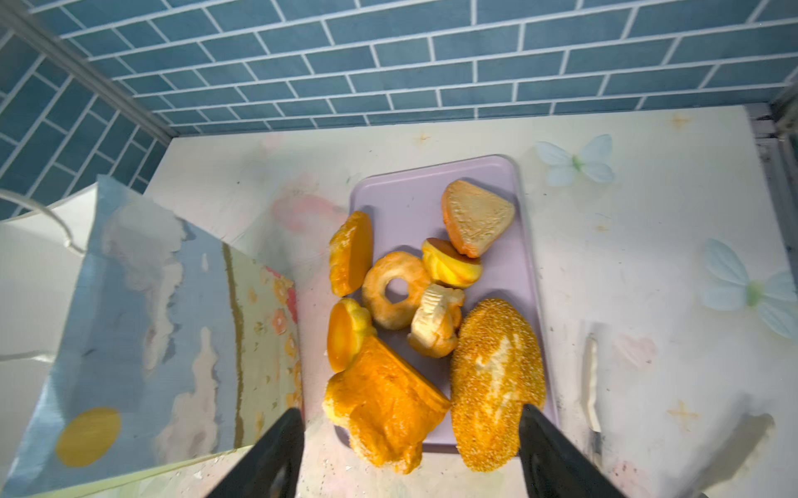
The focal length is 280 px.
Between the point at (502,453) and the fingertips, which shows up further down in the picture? the point at (502,453)
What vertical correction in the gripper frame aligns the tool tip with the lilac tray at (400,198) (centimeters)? down 3.6 cm
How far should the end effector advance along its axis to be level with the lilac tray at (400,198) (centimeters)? 40.1 cm
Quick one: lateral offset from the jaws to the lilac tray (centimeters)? left 0.3 cm
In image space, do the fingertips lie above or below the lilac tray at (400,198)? below
